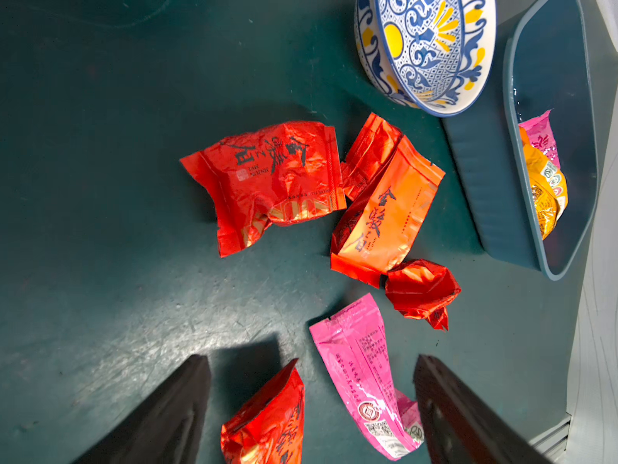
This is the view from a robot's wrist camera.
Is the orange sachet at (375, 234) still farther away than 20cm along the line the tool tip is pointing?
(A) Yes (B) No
(B)

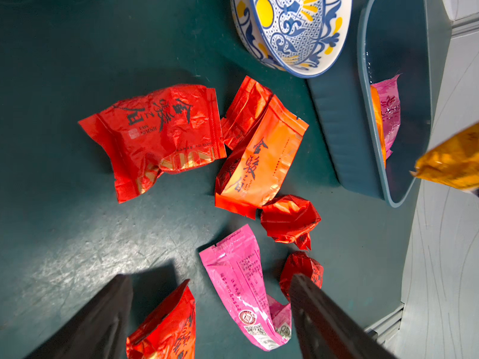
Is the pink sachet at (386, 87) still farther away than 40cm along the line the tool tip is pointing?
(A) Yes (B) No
(B)

